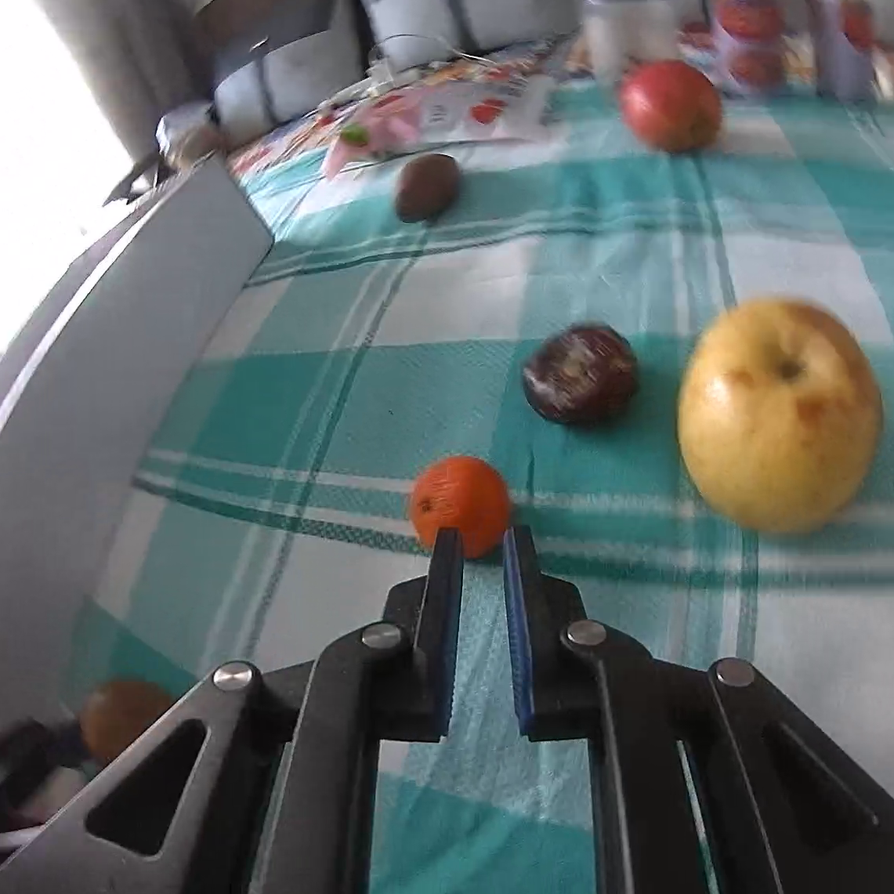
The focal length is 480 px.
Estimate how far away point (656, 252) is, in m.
0.215
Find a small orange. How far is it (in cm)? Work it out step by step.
Pixel: (461, 503)
Edges: (410, 492), (510, 516)
Apparent size = √((510 − 410)² + (516 − 492)²) = 103 px
True size ≈ 3.2 cm
Distance = focal length × true size / apparent size = 480 × 3.2 / 103 = 14.9 cm
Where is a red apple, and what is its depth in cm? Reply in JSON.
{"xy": [670, 105], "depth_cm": 23.3}
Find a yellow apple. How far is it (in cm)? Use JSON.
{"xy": [779, 413], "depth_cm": 10.2}
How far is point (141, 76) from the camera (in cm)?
106.4
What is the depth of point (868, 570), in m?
0.107
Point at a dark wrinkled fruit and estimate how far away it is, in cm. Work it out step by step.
Pixel: (580, 383)
Edges: (529, 404), (633, 352)
Apparent size = √((633 − 529)² + (404 − 352)²) = 116 px
True size ≈ 4.0 cm
Distance = focal length × true size / apparent size = 480 × 4.0 / 116 = 16.6 cm
